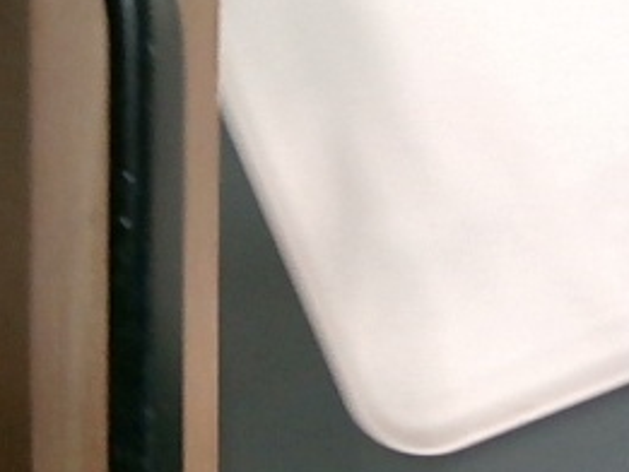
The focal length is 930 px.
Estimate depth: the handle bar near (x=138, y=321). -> 13.6 centimetres
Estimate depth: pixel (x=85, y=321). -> 18.1 centimetres
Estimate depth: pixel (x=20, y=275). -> 16.6 centimetres
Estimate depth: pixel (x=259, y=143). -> 42.4 centimetres
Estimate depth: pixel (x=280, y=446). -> 42.1 centimetres
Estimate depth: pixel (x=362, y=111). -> 40.9 centimetres
